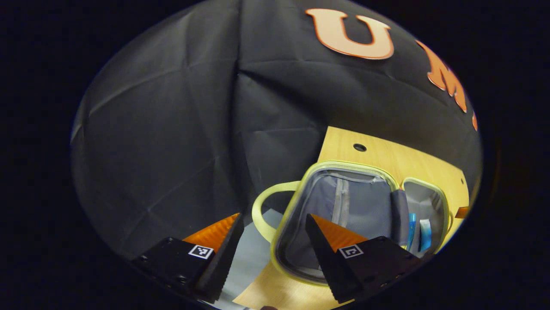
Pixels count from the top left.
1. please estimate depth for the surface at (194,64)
~34.3 centimetres
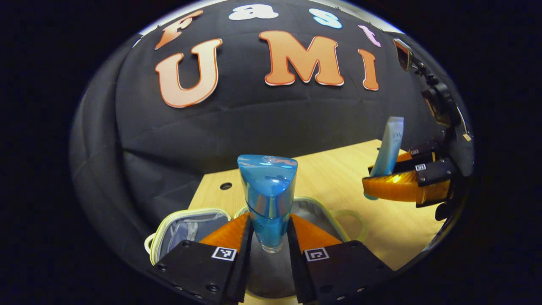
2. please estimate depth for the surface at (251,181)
~8.3 centimetres
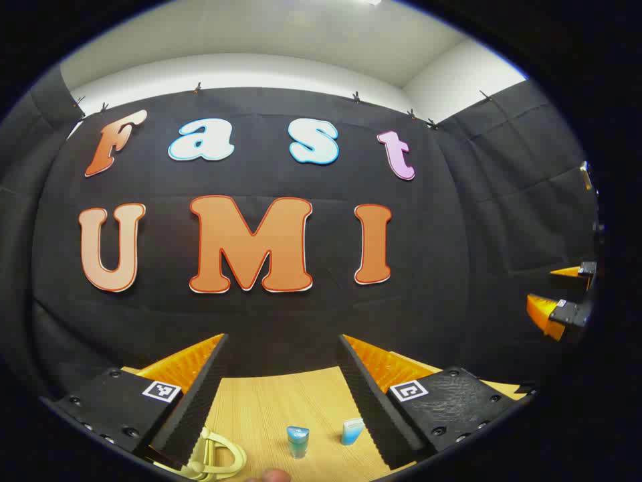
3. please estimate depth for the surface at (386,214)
~77.7 centimetres
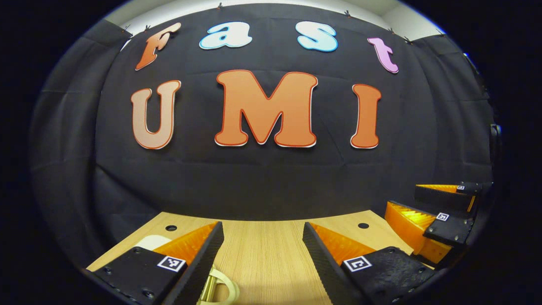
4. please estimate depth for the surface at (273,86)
~53.1 centimetres
